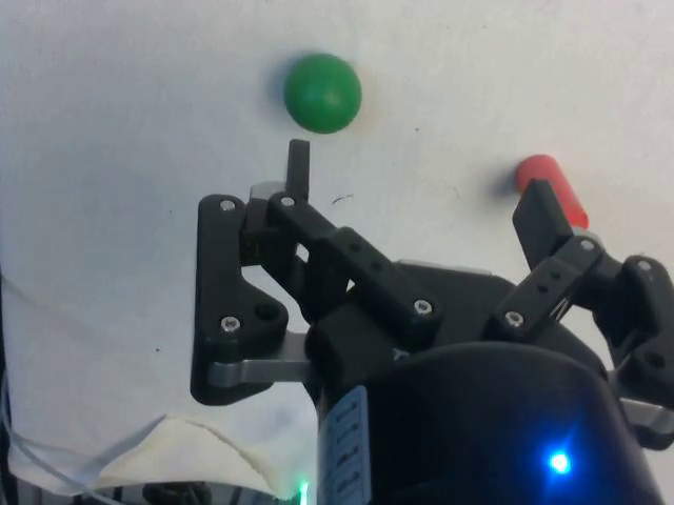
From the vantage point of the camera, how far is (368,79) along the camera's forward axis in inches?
15.28

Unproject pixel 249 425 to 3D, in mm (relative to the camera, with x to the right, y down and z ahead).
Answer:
(-85, 153, 608)

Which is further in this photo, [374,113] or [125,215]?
[125,215]

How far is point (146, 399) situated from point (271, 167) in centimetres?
27.7

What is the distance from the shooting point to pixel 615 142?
41.6 cm

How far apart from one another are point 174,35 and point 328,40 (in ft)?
0.291

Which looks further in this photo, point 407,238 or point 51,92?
point 407,238

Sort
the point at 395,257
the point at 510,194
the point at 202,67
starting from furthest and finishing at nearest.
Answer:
the point at 395,257, the point at 510,194, the point at 202,67

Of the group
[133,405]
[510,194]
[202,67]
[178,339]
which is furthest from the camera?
[133,405]

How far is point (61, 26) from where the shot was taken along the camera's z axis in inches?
14.53

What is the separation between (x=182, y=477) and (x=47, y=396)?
156mm

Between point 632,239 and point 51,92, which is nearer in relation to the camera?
point 51,92

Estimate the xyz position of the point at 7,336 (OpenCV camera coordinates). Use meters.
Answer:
(-0.273, 0.060, 0.532)

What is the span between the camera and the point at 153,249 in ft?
1.556

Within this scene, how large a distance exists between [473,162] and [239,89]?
158mm

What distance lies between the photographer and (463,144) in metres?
0.417

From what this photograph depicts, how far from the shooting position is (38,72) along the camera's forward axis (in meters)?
0.387

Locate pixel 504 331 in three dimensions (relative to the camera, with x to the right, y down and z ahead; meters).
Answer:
(0.034, 0.014, 0.133)

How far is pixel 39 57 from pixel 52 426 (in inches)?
14.57

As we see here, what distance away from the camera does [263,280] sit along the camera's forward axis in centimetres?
50.2

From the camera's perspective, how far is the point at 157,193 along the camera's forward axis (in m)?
0.441

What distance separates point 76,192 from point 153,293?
100 mm

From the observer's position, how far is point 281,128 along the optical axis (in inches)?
16.14
